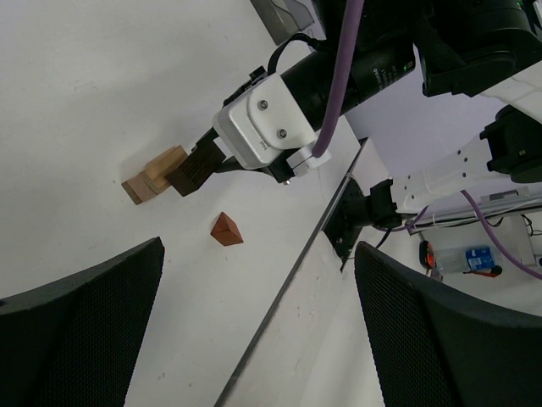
Tell me if the fingertips are on the left or right side of the dark brown block at 198,167 as seen in the image.
Right
In what sideways direction, relative to this photo, does the small wooden block at 224,231 have to be moved to line up with the gripper?
Right
vertically in the picture, does the dark brown block at 198,167 go down or up to reach the small wooden block at 224,231?
Down
do the fingertips overshoot the dark brown block at 198,167 when the gripper goes 31 centimetres forward?
Yes
Moving 10 centimetres along the pointing direction, do the gripper's fingertips overshoot the small wooden block at 224,231?
No
